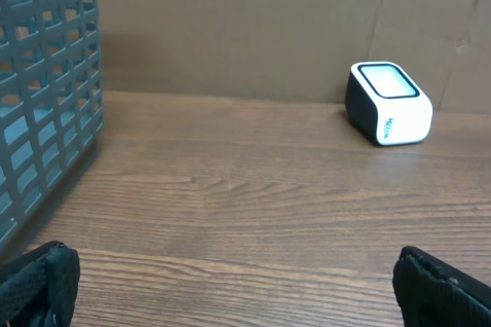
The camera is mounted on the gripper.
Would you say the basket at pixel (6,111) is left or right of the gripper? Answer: left
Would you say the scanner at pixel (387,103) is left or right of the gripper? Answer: right
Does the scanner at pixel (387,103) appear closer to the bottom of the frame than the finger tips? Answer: no
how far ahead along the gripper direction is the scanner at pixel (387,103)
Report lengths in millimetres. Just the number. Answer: 369
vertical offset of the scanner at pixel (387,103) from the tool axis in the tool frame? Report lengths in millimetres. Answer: down by 82
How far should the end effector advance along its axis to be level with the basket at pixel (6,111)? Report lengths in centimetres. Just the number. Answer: 16.3
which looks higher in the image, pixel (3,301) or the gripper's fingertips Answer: the gripper's fingertips
